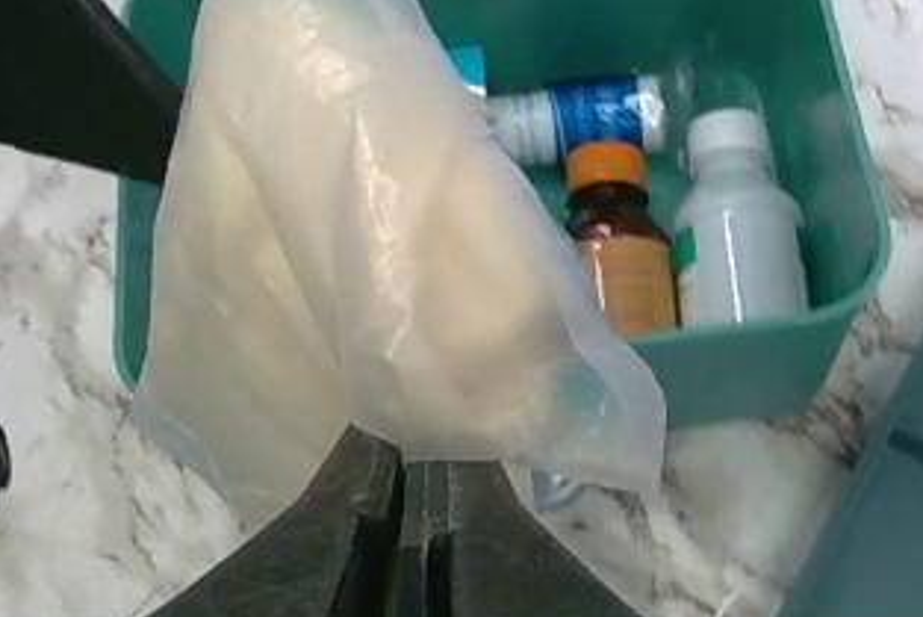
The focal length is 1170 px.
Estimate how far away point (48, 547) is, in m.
0.446
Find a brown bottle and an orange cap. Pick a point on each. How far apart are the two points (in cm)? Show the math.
Brown bottle: at (623, 246), depth ≈ 39.5 cm
Orange cap: at (597, 163), depth ≈ 41.6 cm
Gap across the image ≈ 3.1 cm
Depth gap = 41.6 − 39.5 = 2.1 cm
Distance = √(gap across the image² + depth gap²) = √(3.1² + 2.1²) = 3.7 cm
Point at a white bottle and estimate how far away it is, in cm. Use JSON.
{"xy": [735, 228], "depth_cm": 39.1}
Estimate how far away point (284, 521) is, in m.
0.101
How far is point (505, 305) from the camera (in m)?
0.127
